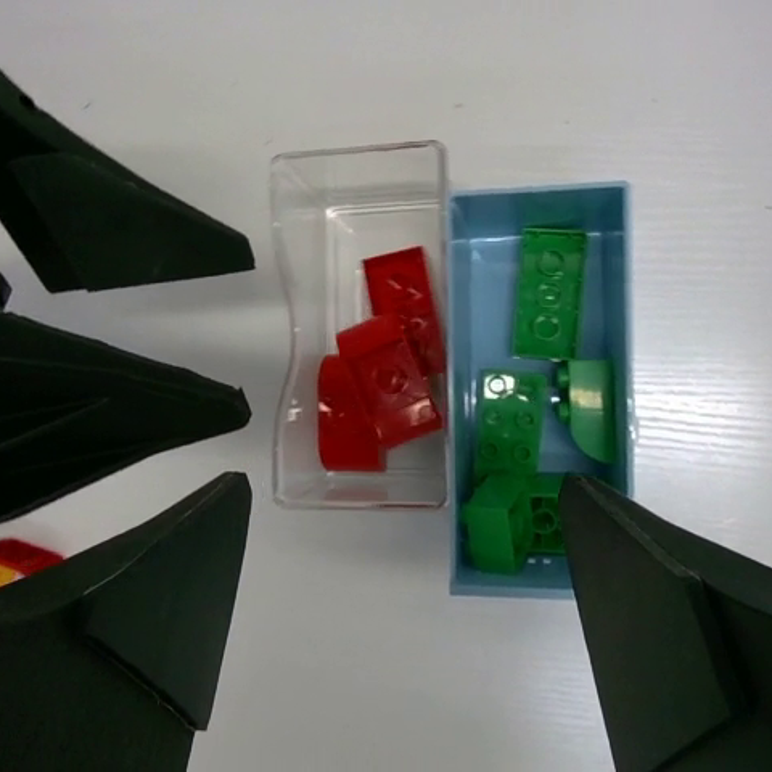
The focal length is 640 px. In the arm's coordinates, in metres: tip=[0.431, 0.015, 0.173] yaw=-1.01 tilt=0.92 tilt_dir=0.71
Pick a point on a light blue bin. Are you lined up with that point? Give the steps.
Light blue bin: at (541, 192)
Where the gripper would land if lowered vertically: (463, 458)
Gap right in the picture ≈ 0.034 m
Gap up in the picture ≈ 0.109 m
Picture right, in the arm's axes = (cos(yaw), sin(yaw)) = (cos(-1.01), sin(-1.01)) = (0.532, -0.847)
Picture up, in the arm's axes = (-sin(yaw), cos(yaw)) = (0.847, 0.532)
Move = gap right · picture right + gap up · picture up = 0.034 · (0.532, -0.847) + 0.109 · (0.847, 0.532) = (0.110, 0.029) m
Target = tip + move = (0.431, 0.015) + (0.110, 0.029) = (0.541, 0.044) m
Distance to move = √(0.110² + 0.029²) = 0.114 m
Lined up (within 0.02 m)? 0.114 ≥ 0.02, so no
